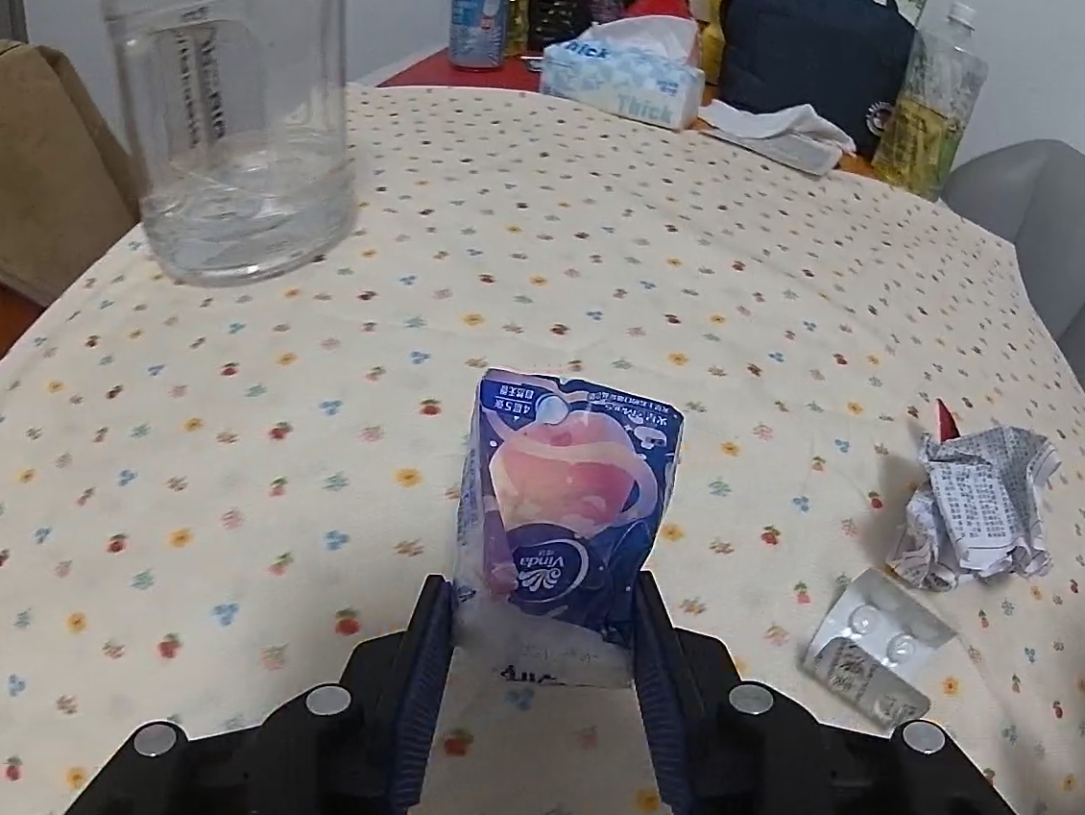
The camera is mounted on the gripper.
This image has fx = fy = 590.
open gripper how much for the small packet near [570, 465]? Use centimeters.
4.3
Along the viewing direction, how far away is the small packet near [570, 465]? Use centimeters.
13.0
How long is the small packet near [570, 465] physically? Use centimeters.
7.2
